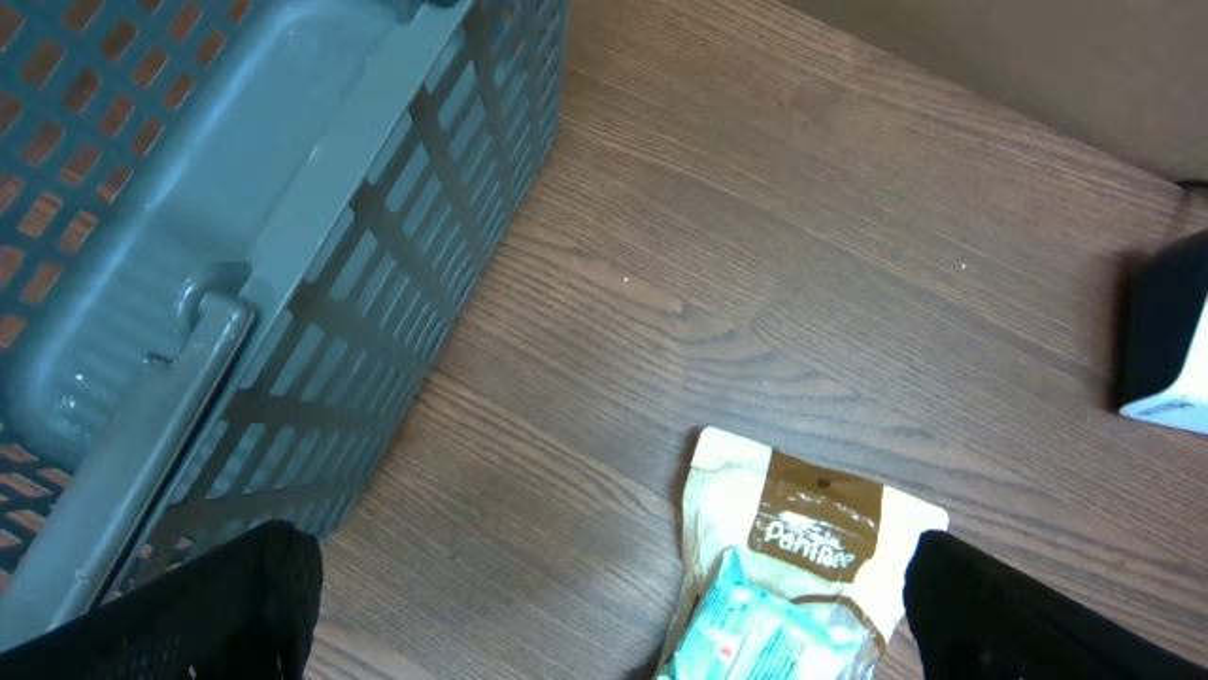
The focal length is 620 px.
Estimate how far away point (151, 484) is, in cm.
16.1
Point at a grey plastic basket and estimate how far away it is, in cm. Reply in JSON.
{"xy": [274, 152], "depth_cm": 42.7}
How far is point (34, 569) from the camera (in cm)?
15.4
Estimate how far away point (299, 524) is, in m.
0.304
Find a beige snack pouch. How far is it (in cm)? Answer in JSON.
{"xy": [803, 531], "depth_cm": 35.5}
